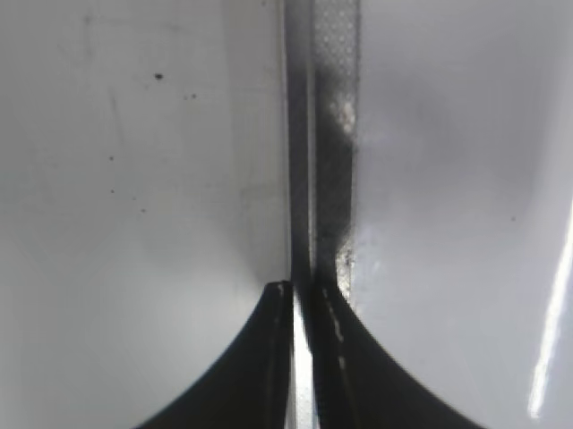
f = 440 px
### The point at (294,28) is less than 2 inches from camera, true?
Nope.

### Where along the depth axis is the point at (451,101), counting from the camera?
4.0 inches.

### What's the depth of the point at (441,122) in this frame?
4.0 inches.

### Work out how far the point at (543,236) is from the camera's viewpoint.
4.5 inches.

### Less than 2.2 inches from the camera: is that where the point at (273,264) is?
Nope.

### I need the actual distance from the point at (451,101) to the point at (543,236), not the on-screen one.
1.8 inches.

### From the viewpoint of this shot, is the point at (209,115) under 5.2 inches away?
Yep.

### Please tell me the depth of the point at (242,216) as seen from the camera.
4.4 inches.

